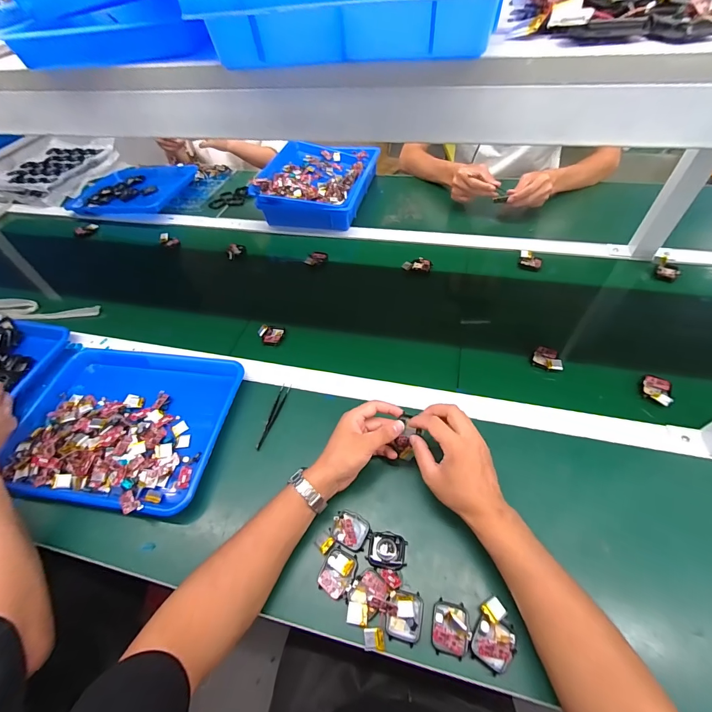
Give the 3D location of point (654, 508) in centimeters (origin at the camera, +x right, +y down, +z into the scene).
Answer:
(35.8, 18.2, 41.8)

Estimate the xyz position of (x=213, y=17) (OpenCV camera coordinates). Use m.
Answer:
(-0.095, -0.226, 0.233)

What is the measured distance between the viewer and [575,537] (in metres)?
0.42

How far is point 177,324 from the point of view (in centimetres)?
90.7

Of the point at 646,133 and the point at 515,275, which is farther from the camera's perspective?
the point at 515,275

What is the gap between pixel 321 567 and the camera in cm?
41.5

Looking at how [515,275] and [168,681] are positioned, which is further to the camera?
[515,275]

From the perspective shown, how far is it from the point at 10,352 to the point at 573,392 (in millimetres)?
995

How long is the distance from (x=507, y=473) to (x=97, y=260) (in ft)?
3.43

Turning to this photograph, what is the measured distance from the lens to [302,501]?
0.41m

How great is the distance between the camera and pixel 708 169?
1.857 feet

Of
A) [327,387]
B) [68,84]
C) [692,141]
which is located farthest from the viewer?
[327,387]

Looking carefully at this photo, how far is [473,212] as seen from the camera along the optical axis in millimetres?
901

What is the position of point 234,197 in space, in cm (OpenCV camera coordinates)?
(-33.9, -44.2, 97.4)

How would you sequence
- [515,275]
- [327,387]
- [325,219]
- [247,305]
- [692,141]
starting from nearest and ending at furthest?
[692,141]
[327,387]
[515,275]
[325,219]
[247,305]

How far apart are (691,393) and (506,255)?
39.0 centimetres

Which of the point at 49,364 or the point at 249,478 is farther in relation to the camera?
the point at 49,364

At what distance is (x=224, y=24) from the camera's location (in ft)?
0.77

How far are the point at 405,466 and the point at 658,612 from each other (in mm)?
301

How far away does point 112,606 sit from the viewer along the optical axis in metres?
0.55

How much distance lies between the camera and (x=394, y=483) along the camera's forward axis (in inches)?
18.80

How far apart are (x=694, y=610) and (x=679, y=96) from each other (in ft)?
1.58

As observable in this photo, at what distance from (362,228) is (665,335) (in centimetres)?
73.9
